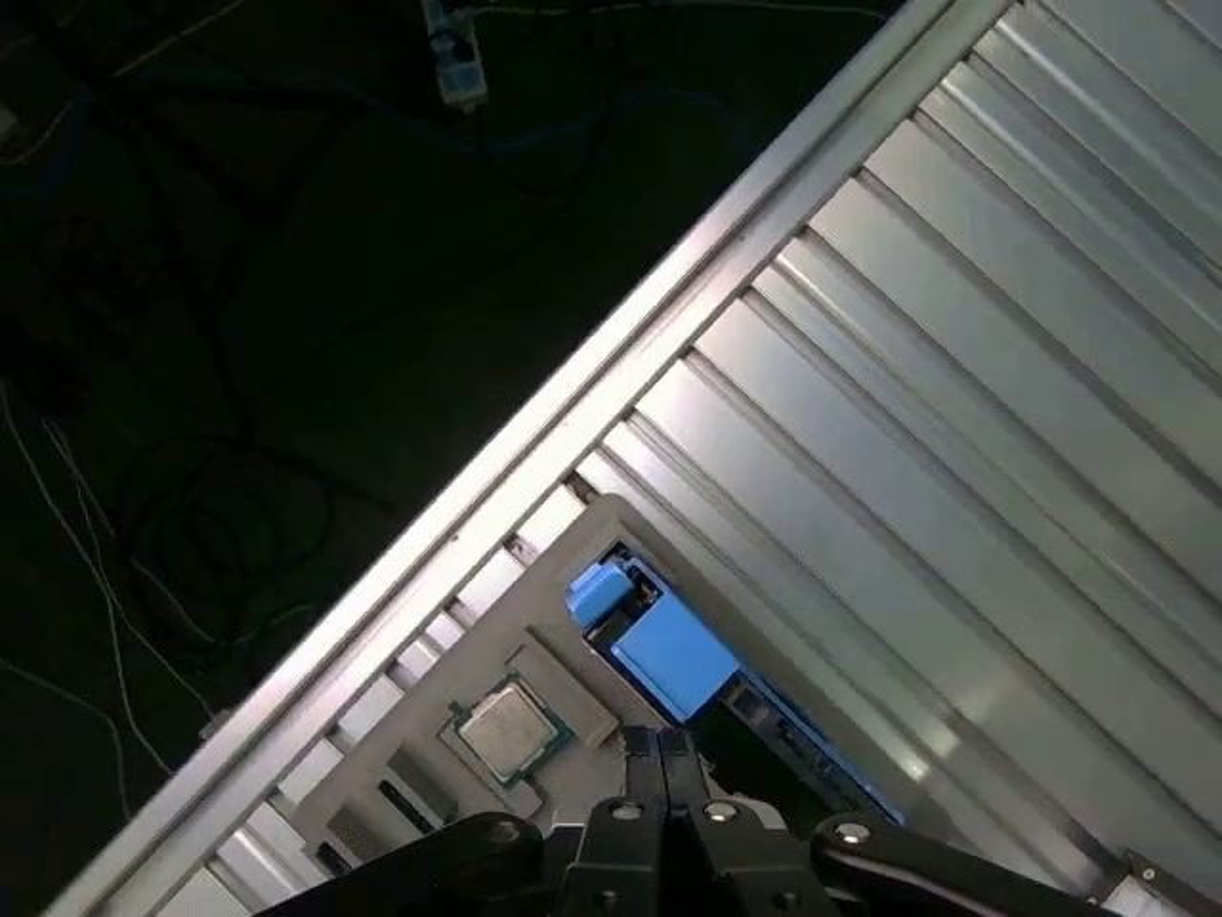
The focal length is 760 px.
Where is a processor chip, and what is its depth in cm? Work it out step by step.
Position in the image: (510, 734)
Opposite edges: (481, 700), (536, 761)
Apparent span = √((536 − 481)² + (761 − 700)²) = 82 px
Actual span ≈ 3.5 cm
Depth = focal length × actual span / apparent span = 760 × 3.5 / 82 = 32.4 cm
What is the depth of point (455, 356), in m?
1.193
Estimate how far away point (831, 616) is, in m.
0.347
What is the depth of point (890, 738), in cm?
34.1
